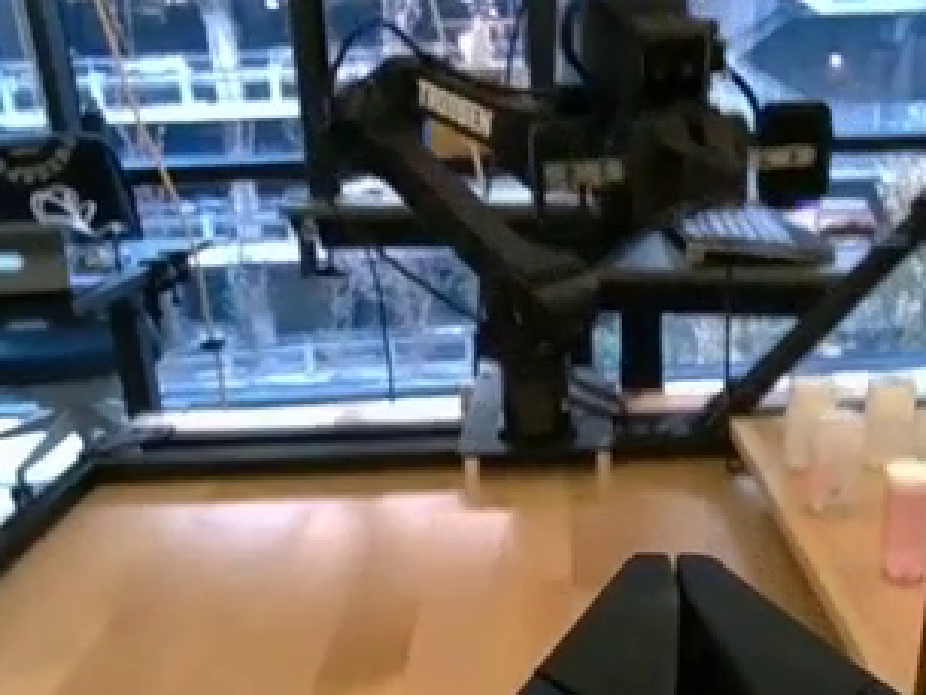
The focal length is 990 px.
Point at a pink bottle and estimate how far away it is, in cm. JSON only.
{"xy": [912, 474], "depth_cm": 50.9}
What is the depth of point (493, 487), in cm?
78.5
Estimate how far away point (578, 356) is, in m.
1.021
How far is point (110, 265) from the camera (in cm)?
222.7
